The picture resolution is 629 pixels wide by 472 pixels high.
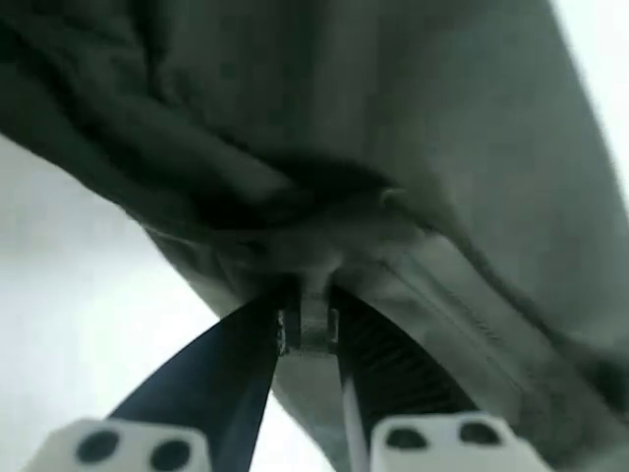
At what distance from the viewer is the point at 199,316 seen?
0.151 meters

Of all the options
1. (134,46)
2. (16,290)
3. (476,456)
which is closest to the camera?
(476,456)

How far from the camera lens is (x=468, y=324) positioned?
0.474ft

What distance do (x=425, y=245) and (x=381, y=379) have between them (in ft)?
0.169

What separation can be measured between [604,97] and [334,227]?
85 mm

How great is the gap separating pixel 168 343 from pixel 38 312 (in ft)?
0.141

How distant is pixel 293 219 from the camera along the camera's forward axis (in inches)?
5.23

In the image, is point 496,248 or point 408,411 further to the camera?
point 496,248

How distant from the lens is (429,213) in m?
0.132

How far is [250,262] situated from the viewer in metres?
0.134

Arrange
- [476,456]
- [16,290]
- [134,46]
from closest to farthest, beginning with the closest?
[476,456] → [134,46] → [16,290]

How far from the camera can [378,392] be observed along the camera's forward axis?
0.293 feet

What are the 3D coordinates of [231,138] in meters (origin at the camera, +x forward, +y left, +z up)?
(0.128, 0.027, 0.028)

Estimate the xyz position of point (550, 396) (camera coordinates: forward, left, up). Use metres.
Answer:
(0.154, -0.078, -0.055)

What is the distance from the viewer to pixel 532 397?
155mm

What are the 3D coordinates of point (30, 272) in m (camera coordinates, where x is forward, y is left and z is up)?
(0.142, 0.094, -0.012)

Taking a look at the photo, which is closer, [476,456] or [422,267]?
[476,456]

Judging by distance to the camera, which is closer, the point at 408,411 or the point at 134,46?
the point at 408,411

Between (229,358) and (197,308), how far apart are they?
55 millimetres

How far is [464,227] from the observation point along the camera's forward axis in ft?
0.436

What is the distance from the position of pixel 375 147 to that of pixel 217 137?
0.045m

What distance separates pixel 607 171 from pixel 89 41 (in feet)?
0.481

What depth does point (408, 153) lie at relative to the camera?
0.412ft
